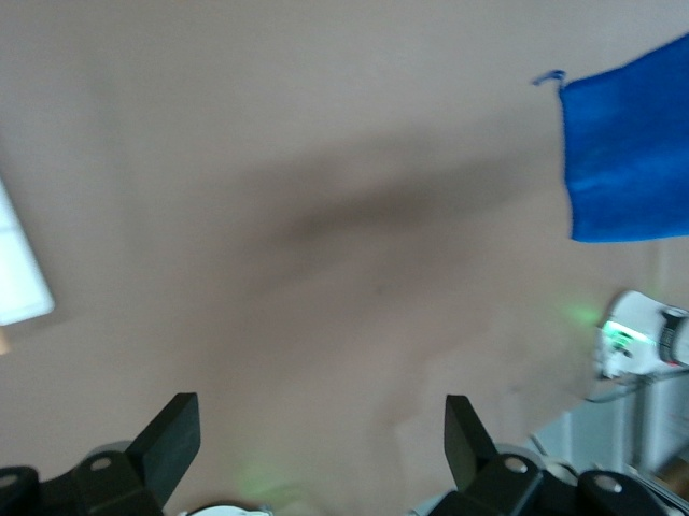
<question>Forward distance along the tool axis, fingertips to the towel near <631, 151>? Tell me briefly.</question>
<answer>Around 17.5 centimetres forward.</answer>
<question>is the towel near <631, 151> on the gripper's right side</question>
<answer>Yes.</answer>
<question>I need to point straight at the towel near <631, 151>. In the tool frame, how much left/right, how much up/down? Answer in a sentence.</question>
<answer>The gripper should go 23.4 centimetres right and 13.6 centimetres up.</answer>
